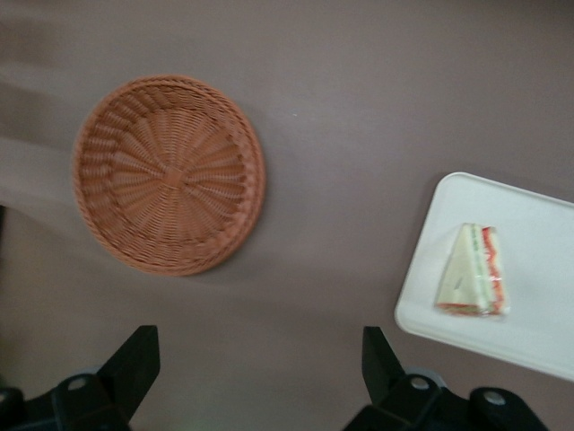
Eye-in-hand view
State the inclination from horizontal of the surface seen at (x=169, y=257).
54°
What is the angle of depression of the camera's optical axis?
83°
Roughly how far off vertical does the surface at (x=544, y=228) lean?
89°
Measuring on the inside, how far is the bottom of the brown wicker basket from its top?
4.2 cm
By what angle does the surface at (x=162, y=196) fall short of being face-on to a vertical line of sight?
1°
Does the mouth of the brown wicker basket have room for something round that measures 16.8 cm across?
Yes
